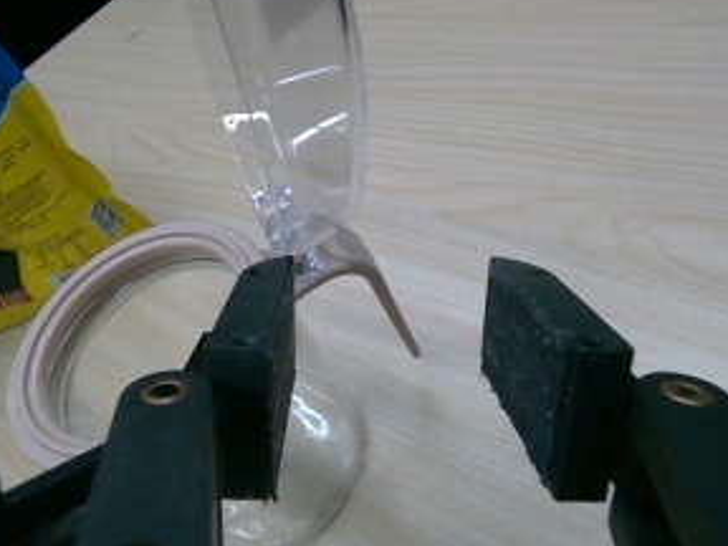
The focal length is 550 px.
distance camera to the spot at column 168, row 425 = 6 centimetres
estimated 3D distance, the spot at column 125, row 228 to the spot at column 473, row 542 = 23 centimetres
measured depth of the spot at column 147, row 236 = 17 centimetres
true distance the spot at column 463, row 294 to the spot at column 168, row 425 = 19 centimetres
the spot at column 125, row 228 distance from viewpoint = 29 centimetres
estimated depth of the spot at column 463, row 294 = 24 centimetres
